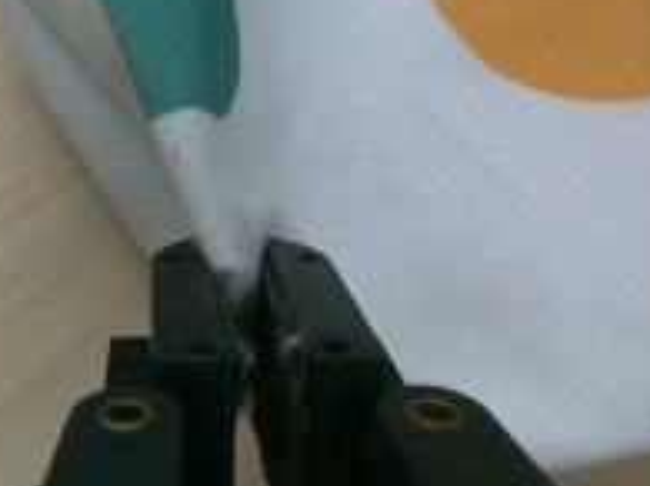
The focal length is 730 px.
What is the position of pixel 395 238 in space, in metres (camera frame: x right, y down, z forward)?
(0.014, -0.001, 0.165)

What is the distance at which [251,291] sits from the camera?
107 mm

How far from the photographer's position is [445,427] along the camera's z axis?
0.072 m

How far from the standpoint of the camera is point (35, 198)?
0.170 metres

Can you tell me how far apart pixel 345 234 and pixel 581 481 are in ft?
0.214

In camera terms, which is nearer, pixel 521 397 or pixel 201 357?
pixel 201 357

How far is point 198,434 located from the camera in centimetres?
7.8

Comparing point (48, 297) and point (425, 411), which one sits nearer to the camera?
point (425, 411)

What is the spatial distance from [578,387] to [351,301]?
0.066 meters

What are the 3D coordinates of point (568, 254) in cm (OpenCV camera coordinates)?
(4.9, 0.2, 16.4)

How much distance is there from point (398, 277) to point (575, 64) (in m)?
0.079

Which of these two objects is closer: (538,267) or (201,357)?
(201,357)

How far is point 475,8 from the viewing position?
0.655 feet

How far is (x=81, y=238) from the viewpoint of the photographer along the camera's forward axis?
165 millimetres

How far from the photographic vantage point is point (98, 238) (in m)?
0.166

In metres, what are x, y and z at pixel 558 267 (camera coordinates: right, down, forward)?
(0.046, 0.005, 0.161)

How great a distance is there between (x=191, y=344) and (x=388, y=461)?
0.025 m

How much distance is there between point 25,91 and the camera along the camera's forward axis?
0.189 m

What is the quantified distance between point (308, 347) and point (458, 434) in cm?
1.8

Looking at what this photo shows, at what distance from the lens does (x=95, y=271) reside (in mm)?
161
